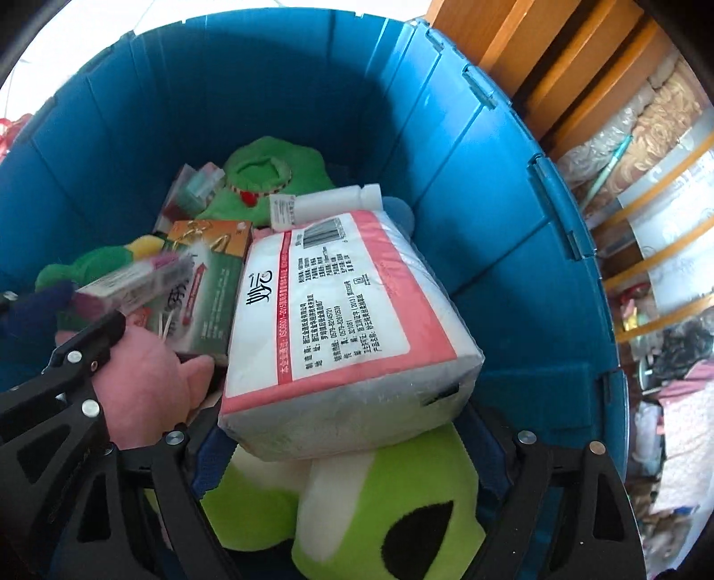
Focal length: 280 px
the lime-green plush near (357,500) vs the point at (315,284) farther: point at (315,284)
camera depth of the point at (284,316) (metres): 0.10
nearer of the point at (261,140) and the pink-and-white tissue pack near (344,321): pink-and-white tissue pack near (344,321)
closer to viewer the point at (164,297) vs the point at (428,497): point at (428,497)
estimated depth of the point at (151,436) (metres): 0.09
